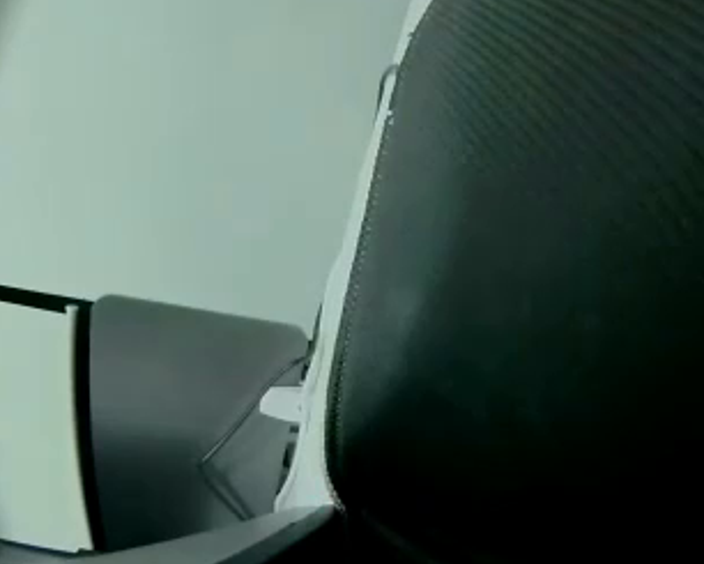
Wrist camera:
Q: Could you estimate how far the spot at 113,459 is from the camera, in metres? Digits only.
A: 0.341
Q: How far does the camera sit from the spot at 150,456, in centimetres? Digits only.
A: 35.3
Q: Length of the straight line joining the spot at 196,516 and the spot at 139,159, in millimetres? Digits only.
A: 583
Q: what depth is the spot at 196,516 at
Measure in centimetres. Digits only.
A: 38.2
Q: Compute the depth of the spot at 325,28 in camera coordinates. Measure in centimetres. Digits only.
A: 59.2
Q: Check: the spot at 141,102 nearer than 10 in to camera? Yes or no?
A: no
